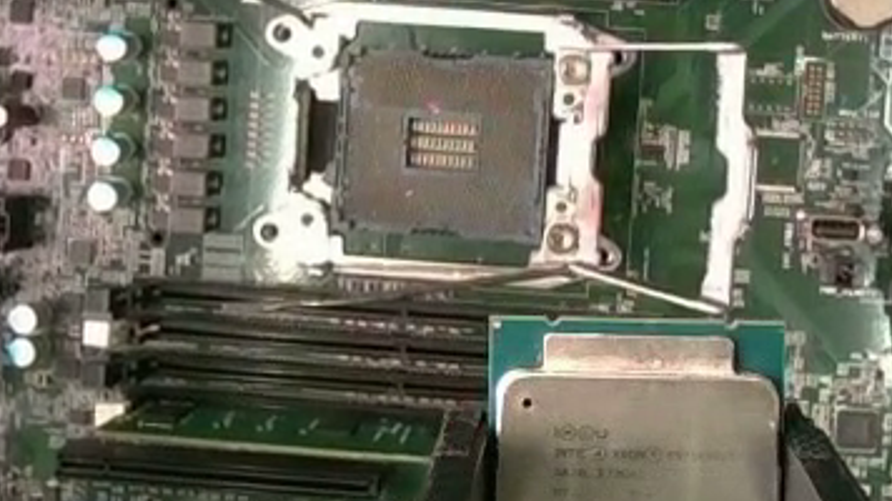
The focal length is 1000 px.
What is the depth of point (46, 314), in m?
0.28
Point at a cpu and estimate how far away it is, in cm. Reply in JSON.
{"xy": [630, 492], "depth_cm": 14.6}
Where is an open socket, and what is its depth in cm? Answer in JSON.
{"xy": [444, 151], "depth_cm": 27.7}
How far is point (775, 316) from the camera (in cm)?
28.0
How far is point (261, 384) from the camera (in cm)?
27.9
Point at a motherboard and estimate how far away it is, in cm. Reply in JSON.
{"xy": [785, 33], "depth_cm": 27.8}
